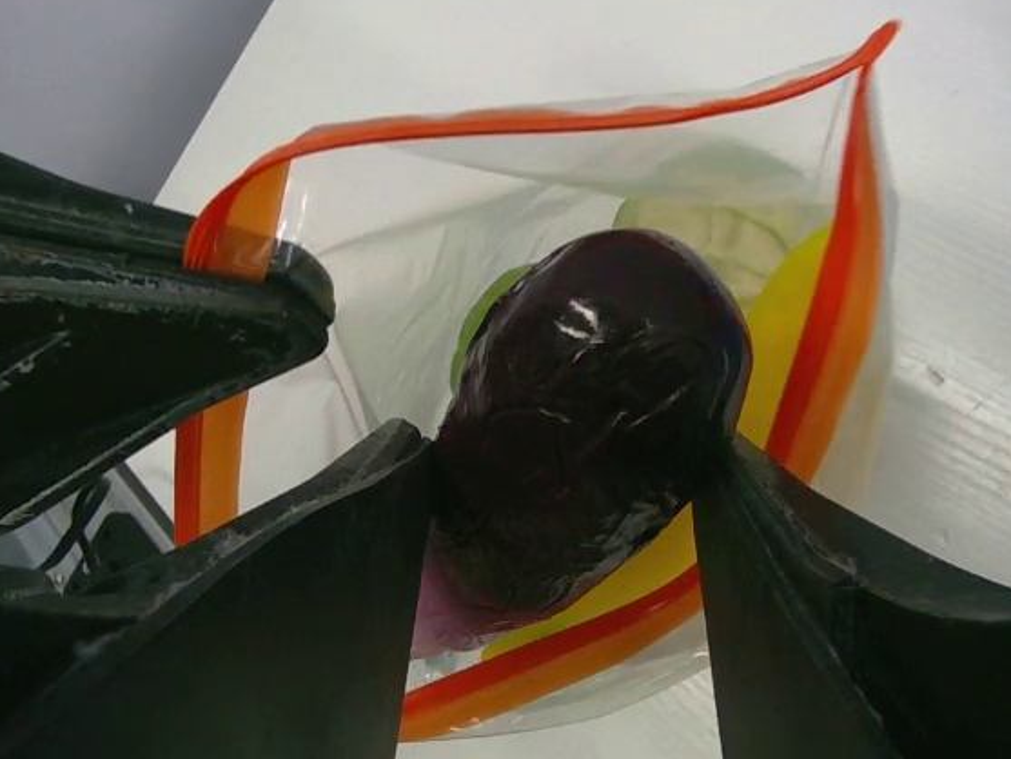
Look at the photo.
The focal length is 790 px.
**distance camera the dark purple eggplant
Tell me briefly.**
Relative to the camera, the dark purple eggplant sits at a depth of 11.5 centimeters.

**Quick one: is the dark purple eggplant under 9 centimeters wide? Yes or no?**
yes

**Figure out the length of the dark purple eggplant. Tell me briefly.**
The object referred to as the dark purple eggplant is roughly 7.0 centimeters long.

